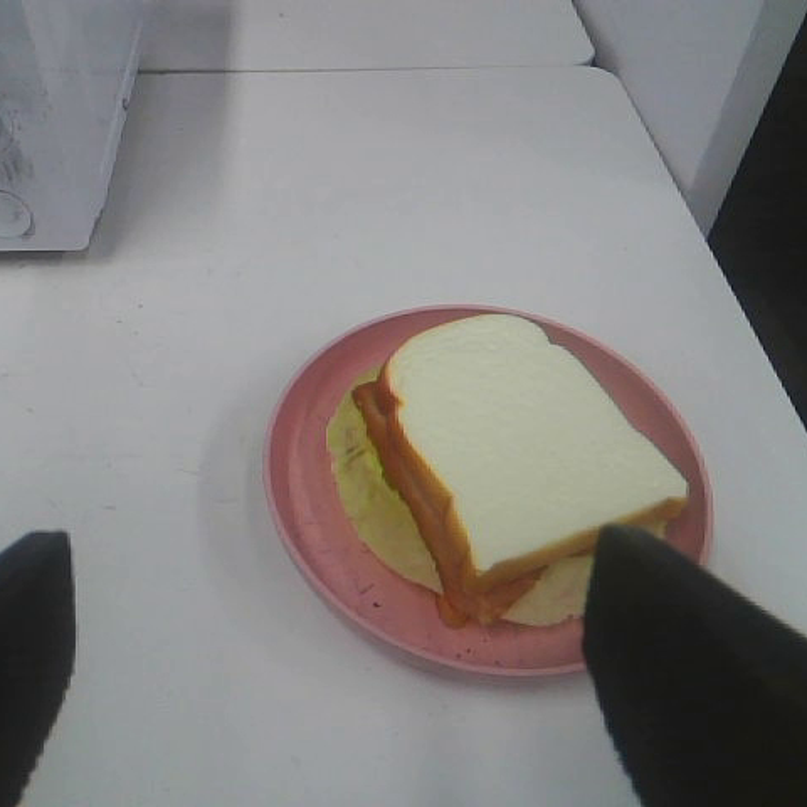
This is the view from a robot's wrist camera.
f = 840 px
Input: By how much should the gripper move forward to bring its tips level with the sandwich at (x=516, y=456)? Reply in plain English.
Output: The gripper's remaining advance to be level with the sandwich at (x=516, y=456) is 233mm.
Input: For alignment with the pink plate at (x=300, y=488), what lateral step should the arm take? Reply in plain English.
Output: The left/right displacement of the pink plate at (x=300, y=488) relative to the tool tip is 10mm to the left.
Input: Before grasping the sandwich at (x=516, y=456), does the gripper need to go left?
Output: No
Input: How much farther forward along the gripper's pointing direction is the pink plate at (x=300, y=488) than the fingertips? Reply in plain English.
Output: Measured along the approach axis, the fingertips are short of the pink plate at (x=300, y=488) by 265mm.
